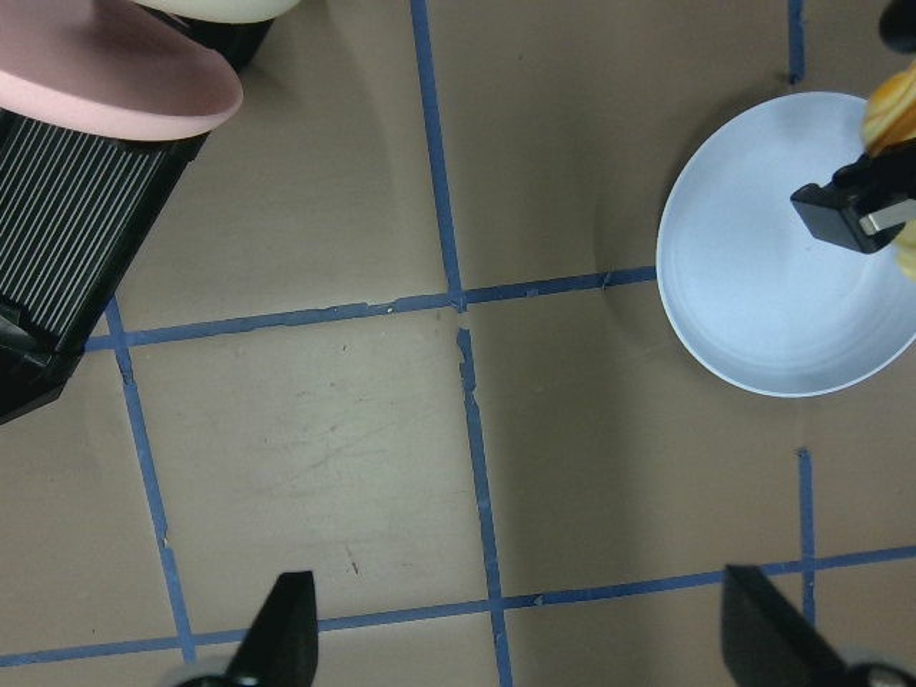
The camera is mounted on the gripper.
What's the fingertip-to-target distance if the target is the plate located at x=790, y=314? Roughly is fine. Reply in plain English.
It measures 0.38 m.
